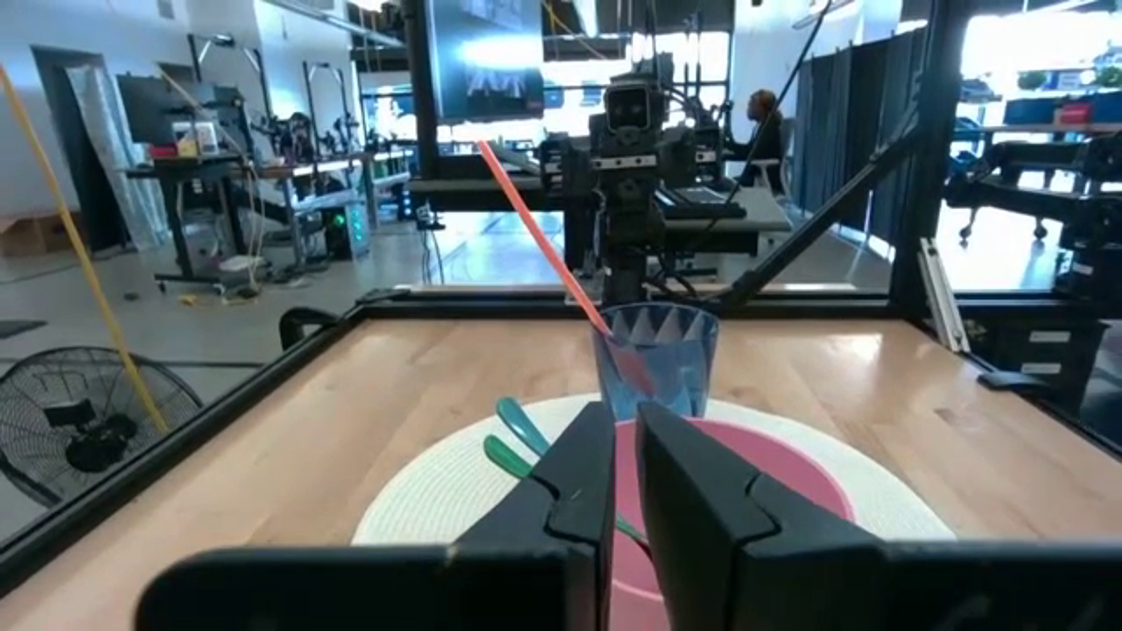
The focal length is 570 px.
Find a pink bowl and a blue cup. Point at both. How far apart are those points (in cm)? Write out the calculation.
Pink bowl: pixel (781, 461), depth ≈ 30.9 cm
Blue cup: pixel (656, 353), depth ≈ 36.2 cm
Offset in the image plane ≈ 8.2 cm
Depth offset = 36.2 - 30.9 = 5.3 cm
Straight-line distance = √(offset in the image plane² + depth offset²) = √(8.2² + 5.3²) = 9.8 cm
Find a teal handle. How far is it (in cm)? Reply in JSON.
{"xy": [512, 414], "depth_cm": 30.6}
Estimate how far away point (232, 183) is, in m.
4.63
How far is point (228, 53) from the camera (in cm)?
487.6
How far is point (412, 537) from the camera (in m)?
0.36
